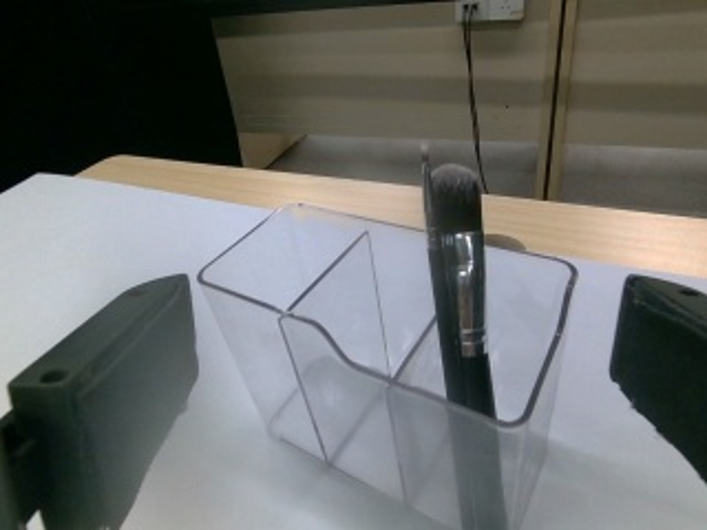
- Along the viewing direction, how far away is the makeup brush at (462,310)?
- Around 6.8 in
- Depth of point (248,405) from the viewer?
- Around 10.2 in
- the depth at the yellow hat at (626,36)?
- I can't spot any yellow hat.
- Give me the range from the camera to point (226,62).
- Around 65.8 in
